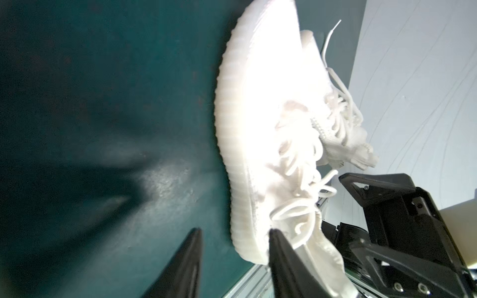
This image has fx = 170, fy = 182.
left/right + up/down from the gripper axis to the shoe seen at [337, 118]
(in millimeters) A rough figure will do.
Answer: right: 131 millimeters, up: 19 millimeters
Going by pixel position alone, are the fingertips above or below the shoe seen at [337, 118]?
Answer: below
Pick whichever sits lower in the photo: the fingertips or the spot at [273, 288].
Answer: the spot at [273, 288]
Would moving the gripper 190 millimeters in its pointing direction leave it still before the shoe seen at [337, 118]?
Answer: nope
